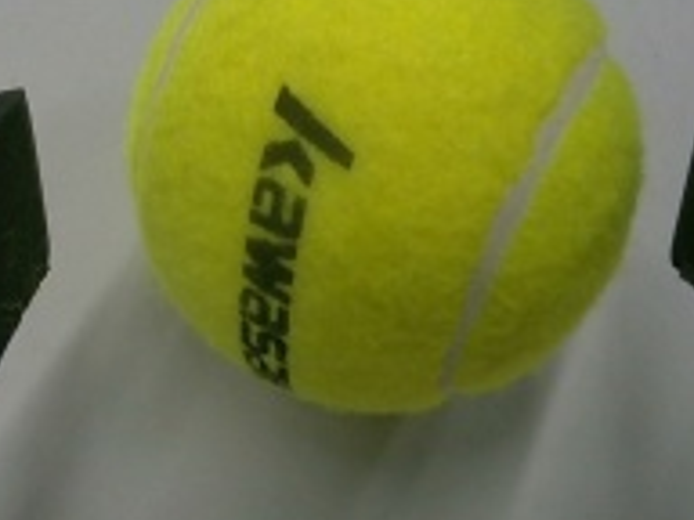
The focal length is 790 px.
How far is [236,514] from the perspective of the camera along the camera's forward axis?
118 millimetres

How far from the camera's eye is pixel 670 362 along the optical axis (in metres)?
0.141

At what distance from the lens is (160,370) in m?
0.124

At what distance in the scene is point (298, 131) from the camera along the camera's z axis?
0.251 feet

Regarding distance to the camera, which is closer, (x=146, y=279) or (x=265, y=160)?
(x=265, y=160)

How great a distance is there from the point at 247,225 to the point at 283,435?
5.3 centimetres

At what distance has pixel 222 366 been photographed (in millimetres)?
126

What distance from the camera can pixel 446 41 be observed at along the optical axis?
7.7 cm

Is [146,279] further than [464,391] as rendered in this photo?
Yes

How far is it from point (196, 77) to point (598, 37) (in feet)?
0.151

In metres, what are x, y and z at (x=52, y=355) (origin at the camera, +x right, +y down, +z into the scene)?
(-0.046, 0.015, 0.122)

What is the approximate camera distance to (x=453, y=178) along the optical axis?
7.7 cm

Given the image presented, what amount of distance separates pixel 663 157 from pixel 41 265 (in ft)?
0.396

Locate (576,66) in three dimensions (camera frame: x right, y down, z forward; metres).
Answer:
(0.025, -0.021, 0.084)

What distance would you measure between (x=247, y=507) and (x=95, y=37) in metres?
0.092

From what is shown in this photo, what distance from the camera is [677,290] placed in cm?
14.7

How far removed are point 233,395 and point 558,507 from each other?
0.054 meters

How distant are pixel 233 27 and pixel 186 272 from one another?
0.093ft

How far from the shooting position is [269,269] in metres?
0.082

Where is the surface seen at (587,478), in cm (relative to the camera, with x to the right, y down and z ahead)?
(3.8, 3.5, 13.0)

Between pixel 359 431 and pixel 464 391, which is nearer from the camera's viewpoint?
pixel 464 391
